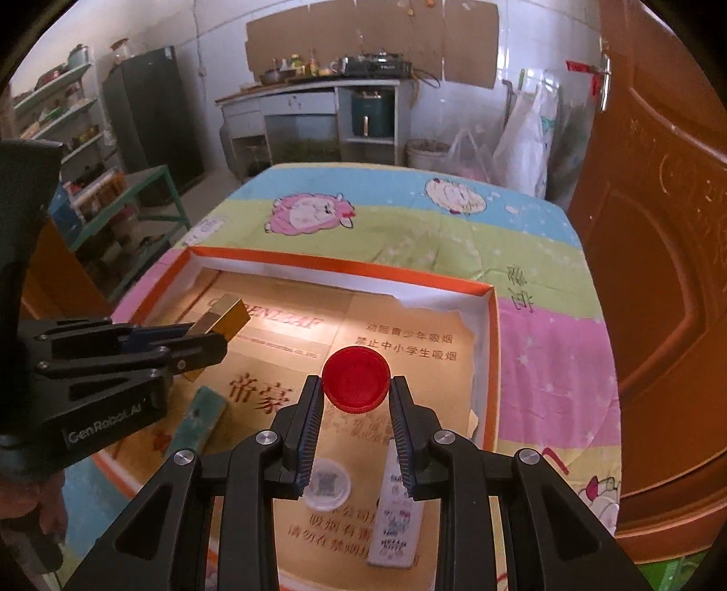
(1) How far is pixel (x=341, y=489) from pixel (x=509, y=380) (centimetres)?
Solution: 13.8
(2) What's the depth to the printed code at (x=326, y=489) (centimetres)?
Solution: 13.4
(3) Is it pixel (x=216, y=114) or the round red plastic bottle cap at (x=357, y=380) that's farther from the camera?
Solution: pixel (x=216, y=114)
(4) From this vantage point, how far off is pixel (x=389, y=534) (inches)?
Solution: 4.5
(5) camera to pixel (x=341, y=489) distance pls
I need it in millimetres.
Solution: 131
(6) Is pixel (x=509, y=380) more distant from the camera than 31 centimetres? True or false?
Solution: false
